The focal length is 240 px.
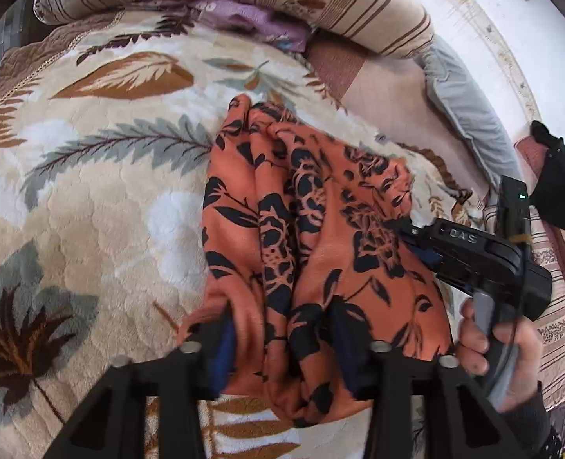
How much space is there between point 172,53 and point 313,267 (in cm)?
33.7

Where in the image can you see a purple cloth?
(251, 22)

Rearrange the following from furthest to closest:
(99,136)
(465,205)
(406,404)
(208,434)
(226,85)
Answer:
1. (465,205)
2. (226,85)
3. (99,136)
4. (208,434)
5. (406,404)

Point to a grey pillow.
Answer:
(467, 99)

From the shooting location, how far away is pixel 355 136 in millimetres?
381

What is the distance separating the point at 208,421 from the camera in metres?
0.10

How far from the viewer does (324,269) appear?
0.12 m

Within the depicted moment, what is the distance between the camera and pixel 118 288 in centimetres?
11.2

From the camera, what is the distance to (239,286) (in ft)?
0.38

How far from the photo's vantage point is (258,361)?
106 mm

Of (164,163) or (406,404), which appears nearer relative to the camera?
(406,404)

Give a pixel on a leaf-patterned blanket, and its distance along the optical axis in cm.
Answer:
[88,214], 12.0 cm

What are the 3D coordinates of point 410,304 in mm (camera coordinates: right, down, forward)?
(89, 51, 145)

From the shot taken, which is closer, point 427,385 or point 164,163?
point 427,385

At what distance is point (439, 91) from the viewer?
35.3 centimetres

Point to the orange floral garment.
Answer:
(321, 214)

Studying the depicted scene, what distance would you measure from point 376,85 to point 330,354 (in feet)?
1.69

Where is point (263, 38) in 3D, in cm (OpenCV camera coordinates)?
(-3.2, -32.8, 31.5)

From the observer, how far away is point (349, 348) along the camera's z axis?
0.08 metres

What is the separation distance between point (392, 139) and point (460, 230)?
42.4 cm

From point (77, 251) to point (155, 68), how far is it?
0.22 metres
